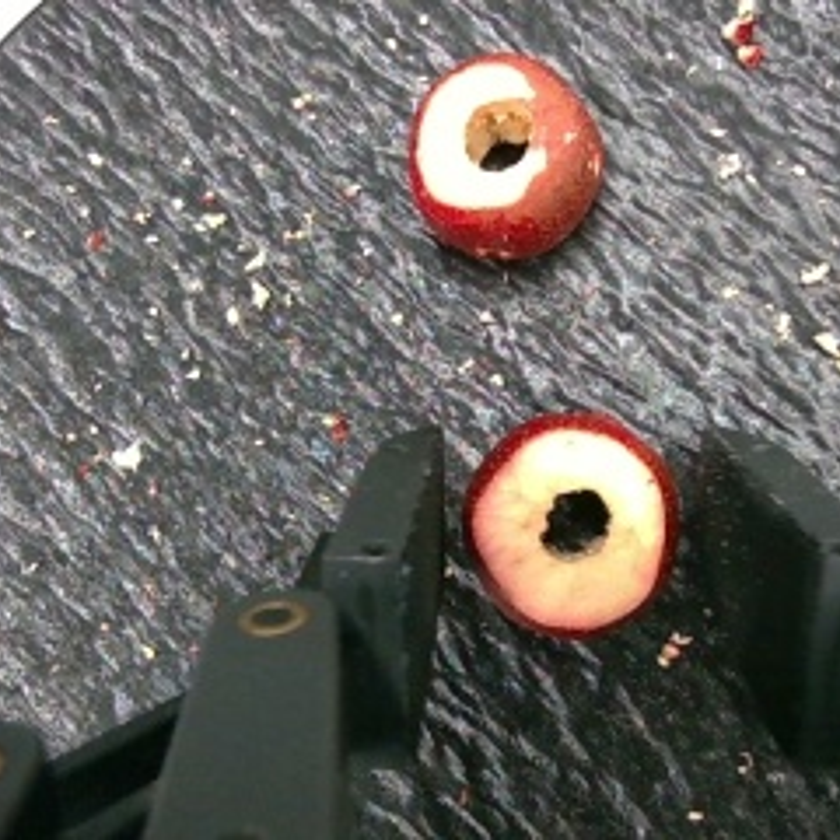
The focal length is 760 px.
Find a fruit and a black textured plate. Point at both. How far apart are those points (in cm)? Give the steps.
Fruit: at (572, 498), depth ≈ 10.5 cm
Black textured plate: at (166, 145), depth ≈ 13.0 cm
Gap in the image plane ≈ 8.9 cm
Depth gap = 13.0 - 10.5 = 2.5 cm
Straight-line distance = √(gap in the image plane² + depth gap²) = √(8.9² + 2.5²) = 9.2 cm
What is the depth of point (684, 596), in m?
0.117
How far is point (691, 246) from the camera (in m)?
0.122
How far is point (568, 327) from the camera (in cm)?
12.4
